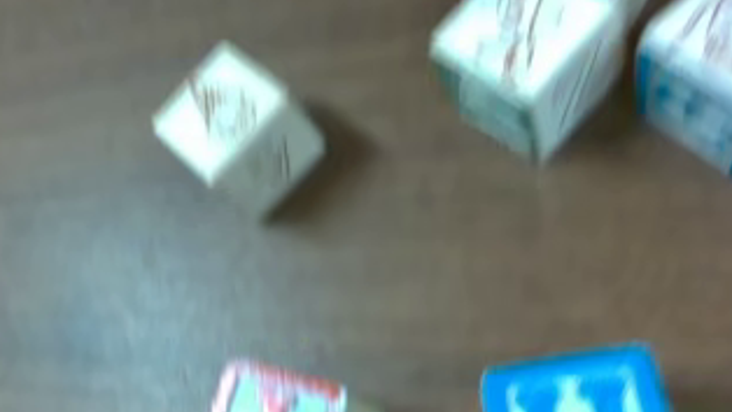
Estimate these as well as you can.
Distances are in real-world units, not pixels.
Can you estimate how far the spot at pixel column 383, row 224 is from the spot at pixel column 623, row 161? About 0.059 m
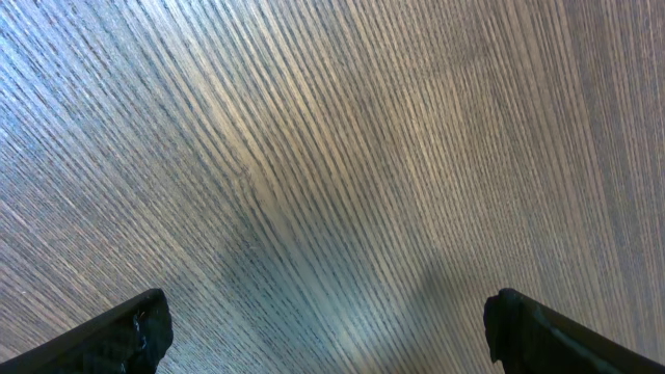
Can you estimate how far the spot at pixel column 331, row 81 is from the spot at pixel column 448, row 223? About 0.072 m
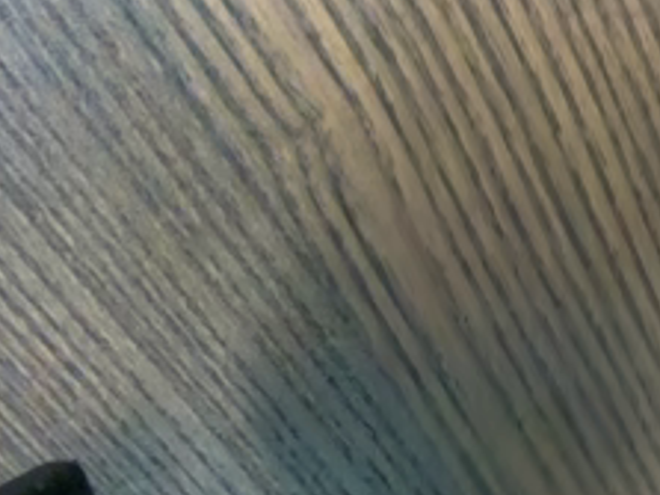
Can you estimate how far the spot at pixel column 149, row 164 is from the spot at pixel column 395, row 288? About 0.032 m
